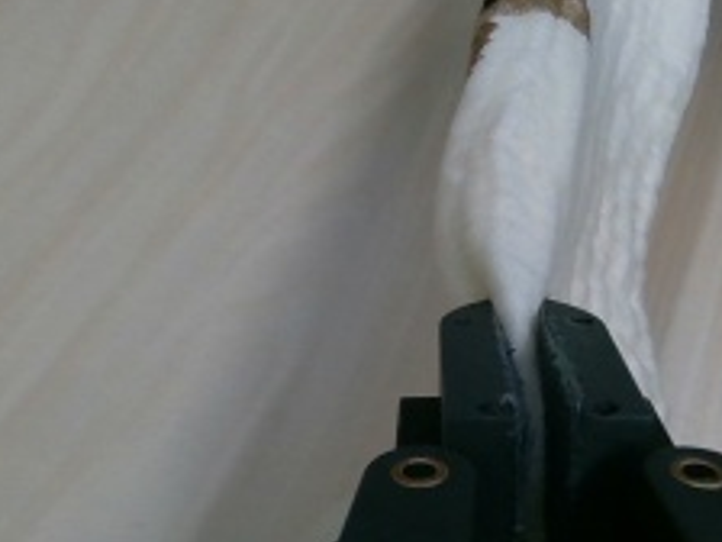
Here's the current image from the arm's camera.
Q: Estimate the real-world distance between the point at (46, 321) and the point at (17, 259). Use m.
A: Approximately 0.026 metres.
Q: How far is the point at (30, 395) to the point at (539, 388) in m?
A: roughly 0.175 metres
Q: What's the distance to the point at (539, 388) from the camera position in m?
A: That's 0.090 metres.
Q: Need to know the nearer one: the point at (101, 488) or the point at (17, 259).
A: The point at (101, 488) is closer to the camera.
